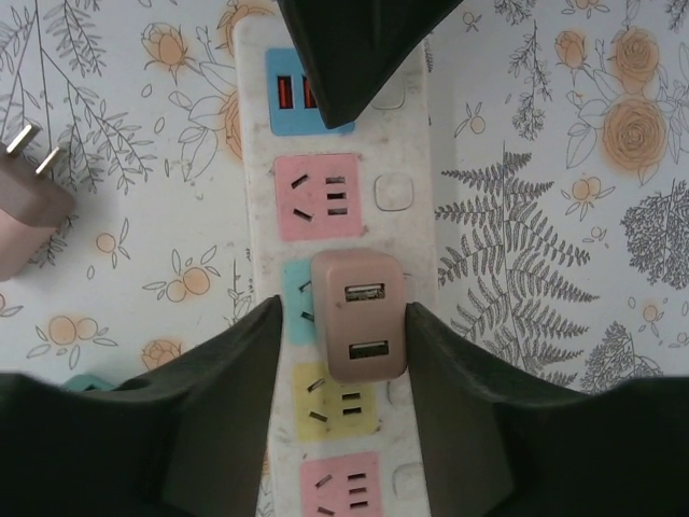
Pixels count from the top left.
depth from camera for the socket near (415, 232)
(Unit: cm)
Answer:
17.8 cm
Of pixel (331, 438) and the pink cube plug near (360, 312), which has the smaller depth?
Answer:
the pink cube plug near (360, 312)
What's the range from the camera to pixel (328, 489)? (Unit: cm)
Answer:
17.8 cm
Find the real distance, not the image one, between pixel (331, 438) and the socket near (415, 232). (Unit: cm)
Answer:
9.4 cm
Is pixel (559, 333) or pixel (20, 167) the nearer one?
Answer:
pixel (20, 167)
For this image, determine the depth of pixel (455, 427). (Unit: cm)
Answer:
7.8 cm
